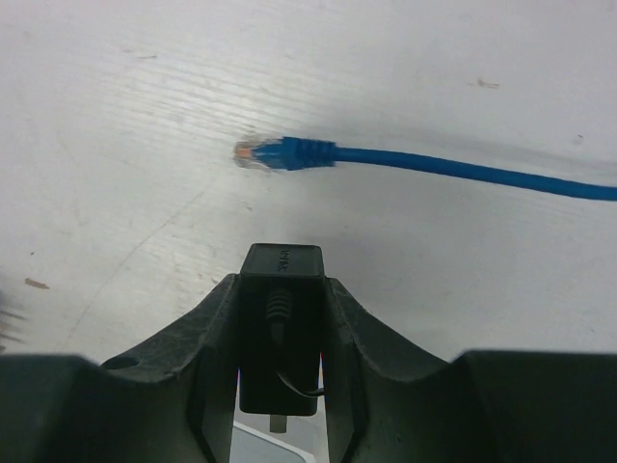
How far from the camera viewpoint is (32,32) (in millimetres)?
177

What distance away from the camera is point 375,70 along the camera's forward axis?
0.18 meters

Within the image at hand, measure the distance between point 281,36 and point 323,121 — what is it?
4.0 cm

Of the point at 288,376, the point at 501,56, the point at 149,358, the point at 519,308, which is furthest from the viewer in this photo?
the point at 519,308

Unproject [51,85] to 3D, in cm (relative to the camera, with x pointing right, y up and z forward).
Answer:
(-11.6, 6.6, 18.1)

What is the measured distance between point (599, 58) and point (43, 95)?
0.24 metres

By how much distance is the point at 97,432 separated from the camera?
0.04 metres

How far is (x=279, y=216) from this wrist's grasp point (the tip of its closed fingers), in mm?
51

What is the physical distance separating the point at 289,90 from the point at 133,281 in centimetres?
11.7

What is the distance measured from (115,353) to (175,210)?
0.08 m

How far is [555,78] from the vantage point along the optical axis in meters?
0.18

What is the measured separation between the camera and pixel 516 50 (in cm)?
17.9

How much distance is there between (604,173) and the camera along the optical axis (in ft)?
0.62

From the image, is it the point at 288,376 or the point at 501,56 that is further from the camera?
the point at 501,56

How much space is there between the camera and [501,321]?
203 mm

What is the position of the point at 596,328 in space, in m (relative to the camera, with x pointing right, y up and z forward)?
(0.137, -0.046, 0.204)

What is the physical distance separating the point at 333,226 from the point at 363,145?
39 mm

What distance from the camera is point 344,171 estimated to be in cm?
18.9

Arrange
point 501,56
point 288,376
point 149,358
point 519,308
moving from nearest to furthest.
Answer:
point 149,358, point 288,376, point 501,56, point 519,308

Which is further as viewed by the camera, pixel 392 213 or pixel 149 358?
pixel 392 213

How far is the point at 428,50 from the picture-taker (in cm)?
17.9

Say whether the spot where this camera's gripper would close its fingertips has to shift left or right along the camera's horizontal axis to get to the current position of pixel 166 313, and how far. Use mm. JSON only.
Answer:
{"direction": "left", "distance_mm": 60}

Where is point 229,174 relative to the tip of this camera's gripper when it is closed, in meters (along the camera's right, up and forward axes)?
(-0.026, 0.044, 0.040)

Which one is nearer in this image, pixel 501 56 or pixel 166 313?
pixel 501 56

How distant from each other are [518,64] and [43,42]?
0.676ft

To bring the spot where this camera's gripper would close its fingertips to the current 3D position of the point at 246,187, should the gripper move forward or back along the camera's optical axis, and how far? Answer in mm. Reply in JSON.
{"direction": "forward", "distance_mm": 41}

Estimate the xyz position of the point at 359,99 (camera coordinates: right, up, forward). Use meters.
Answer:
(0.022, 0.057, 0.183)
